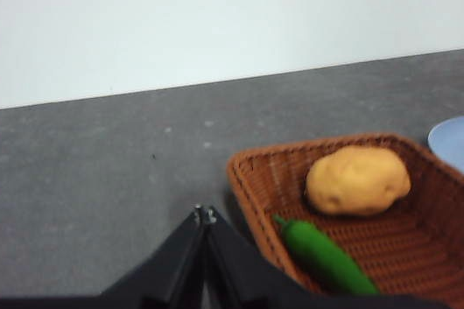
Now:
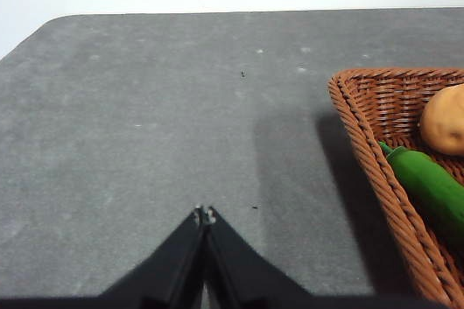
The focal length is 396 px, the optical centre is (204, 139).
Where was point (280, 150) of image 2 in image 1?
hidden
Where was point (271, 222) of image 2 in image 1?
out of view
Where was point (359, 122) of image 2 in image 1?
[252, 205]
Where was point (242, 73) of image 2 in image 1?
[153, 156]
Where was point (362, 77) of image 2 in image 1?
[253, 157]
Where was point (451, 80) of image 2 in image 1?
[325, 150]
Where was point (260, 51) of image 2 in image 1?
[168, 130]
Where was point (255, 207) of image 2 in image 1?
hidden
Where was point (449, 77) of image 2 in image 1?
[323, 147]
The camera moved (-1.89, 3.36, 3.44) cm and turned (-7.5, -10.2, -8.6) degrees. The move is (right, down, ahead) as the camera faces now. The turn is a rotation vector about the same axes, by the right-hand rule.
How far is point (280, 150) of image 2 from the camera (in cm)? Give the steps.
In image 1: hidden, so can't triangulate
Depth ≈ 37.0 cm
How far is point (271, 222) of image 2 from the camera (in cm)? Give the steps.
In image 1: out of view, so can't triangulate
Depth ≈ 29.3 cm
